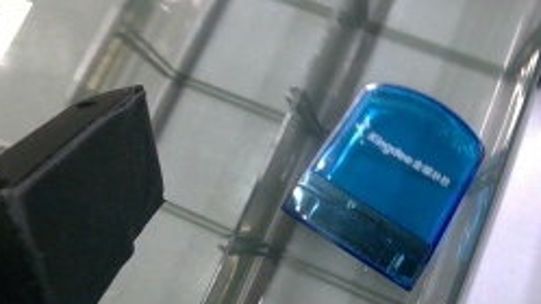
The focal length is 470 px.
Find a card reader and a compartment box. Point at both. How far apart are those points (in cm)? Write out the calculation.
Card reader: pixel (383, 179), depth ≈ 15.2 cm
Compartment box: pixel (209, 24), depth ≈ 19.6 cm
Offset in the image plane ≈ 9.3 cm
Depth offset = 19.6 - 15.2 = 4.4 cm
Total distance = √(offset in the image plane² + depth offset²) = √(9.3² + 4.4²) = 10.3 cm
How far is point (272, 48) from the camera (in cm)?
19.2
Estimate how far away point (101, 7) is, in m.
0.20
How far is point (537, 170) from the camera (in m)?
0.17
